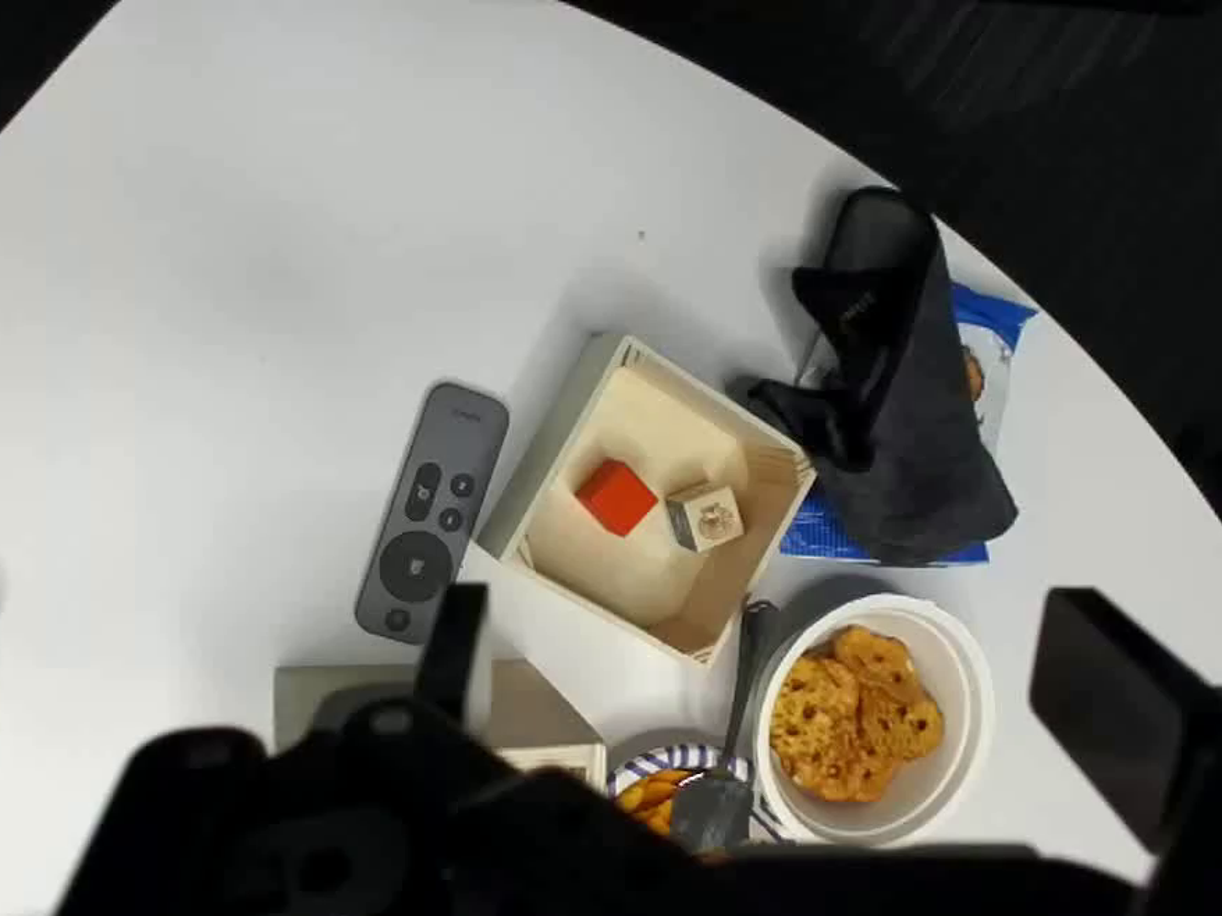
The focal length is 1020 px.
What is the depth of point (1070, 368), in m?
0.660
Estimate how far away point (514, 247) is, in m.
0.552
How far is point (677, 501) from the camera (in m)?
0.569
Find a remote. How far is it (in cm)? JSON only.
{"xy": [433, 511], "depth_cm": 54.9}
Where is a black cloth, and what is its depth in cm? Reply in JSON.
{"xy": [905, 405], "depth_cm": 55.6}
